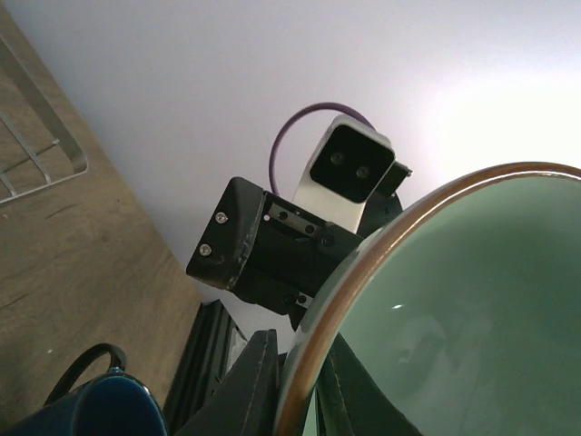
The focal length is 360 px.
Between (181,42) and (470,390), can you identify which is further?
(181,42)

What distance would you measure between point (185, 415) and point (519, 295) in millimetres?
437

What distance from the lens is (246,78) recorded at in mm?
639

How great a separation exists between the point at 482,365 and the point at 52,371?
33.7cm

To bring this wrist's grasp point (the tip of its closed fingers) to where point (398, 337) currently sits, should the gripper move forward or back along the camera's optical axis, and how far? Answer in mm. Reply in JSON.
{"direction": "forward", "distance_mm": 21}

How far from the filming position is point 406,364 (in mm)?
118

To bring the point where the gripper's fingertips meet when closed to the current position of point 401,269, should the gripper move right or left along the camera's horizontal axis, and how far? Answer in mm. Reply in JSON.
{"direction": "right", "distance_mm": 32}

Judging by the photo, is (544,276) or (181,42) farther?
(181,42)

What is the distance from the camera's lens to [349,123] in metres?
0.213

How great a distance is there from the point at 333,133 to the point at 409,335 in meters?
0.134

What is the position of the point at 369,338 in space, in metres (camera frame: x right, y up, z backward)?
(0.023, -0.036, -0.110)

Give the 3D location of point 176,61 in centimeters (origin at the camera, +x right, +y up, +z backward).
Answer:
(-20.8, 28.2, -62.4)

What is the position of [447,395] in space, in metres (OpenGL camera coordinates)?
(0.052, -0.059, -0.120)

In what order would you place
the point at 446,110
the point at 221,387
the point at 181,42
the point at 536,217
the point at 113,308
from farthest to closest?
the point at 446,110
the point at 181,42
the point at 113,308
the point at 536,217
the point at 221,387

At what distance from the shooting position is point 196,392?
1.578ft

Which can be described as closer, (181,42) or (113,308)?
(113,308)

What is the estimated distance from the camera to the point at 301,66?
0.639 m

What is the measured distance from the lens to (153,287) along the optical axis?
1.753 feet

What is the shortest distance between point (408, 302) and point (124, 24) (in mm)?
692

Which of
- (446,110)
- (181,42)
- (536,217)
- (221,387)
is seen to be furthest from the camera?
(446,110)

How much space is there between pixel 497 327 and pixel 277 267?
0.447 feet

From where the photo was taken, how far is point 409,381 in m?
0.119

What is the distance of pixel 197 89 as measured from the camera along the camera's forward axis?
2.091 feet

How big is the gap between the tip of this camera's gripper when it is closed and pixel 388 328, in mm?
35

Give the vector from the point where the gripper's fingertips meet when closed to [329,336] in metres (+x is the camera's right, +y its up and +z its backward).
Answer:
(0.006, 0.013, 0.029)

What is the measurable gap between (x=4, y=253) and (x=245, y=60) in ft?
1.574

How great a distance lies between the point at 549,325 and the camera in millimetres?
116
